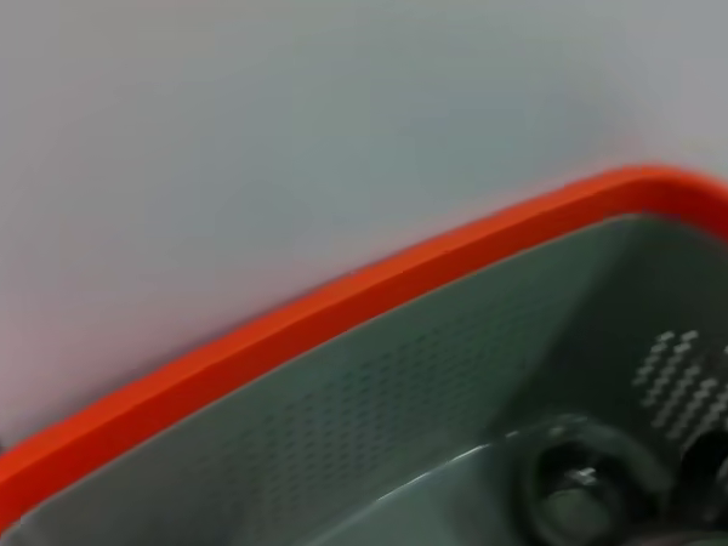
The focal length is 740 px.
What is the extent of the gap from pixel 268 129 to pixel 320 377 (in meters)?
0.121

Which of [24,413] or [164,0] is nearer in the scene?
[164,0]

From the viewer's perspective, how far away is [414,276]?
0.309 m

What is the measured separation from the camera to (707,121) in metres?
0.386

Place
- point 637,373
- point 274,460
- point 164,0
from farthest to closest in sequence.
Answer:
point 637,373, point 274,460, point 164,0

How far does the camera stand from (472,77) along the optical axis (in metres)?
0.269

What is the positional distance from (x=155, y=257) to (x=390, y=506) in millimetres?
247

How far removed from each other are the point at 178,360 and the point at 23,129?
3.86 inches

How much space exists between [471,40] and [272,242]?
0.326 ft

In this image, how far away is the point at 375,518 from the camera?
1.397 feet

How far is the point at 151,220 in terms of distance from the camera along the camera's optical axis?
9.31 inches

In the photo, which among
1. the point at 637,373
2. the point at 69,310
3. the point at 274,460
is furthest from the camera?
the point at 637,373

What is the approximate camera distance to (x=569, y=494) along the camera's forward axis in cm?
43.6

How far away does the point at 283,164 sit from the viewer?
0.818ft

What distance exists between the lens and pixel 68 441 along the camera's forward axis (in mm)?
242

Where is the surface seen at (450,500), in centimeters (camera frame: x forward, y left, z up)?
(43.7, -5.1, -13.4)

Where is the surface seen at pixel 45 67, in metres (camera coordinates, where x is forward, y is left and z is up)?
(0.194, 0.083, 0.054)

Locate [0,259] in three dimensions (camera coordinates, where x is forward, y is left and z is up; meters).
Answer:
(0.222, 0.108, 0.004)

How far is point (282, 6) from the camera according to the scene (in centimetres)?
21.1

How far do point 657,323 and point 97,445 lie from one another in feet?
0.940

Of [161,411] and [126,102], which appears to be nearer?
[126,102]

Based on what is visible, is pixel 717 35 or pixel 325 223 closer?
pixel 325 223
